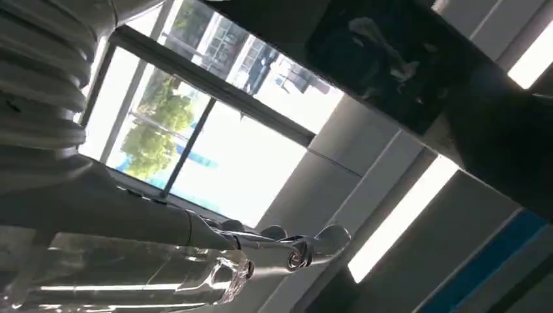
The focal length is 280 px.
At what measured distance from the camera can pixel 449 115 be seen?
404 mm

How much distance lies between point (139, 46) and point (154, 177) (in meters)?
1.103

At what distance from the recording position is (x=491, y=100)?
0.397 meters

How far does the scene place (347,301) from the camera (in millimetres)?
2813

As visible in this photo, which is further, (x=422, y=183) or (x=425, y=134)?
(x=422, y=183)

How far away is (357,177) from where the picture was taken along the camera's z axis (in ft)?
7.708

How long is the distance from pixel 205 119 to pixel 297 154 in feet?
2.907

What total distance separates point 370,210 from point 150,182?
1.951 m

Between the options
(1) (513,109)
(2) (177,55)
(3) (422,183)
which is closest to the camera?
(1) (513,109)

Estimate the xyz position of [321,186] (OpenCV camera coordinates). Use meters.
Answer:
(0.382, 0.240, 2.442)

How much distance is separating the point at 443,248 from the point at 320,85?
1.653m

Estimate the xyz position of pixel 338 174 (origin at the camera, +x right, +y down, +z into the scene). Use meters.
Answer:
(0.521, 0.135, 2.380)

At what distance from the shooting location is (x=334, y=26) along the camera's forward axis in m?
0.339

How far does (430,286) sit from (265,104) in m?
1.960

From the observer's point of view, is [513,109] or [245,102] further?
[245,102]

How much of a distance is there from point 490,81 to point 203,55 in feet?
7.564

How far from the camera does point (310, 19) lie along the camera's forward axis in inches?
13.32

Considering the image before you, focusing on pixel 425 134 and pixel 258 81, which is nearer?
pixel 425 134

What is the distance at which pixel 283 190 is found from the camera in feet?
8.377

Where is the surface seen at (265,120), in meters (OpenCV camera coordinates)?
(-0.105, -0.338, 2.509)

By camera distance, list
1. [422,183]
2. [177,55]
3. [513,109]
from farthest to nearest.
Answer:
[177,55] → [422,183] → [513,109]

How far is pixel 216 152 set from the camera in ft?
8.356

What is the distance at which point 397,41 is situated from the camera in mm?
353
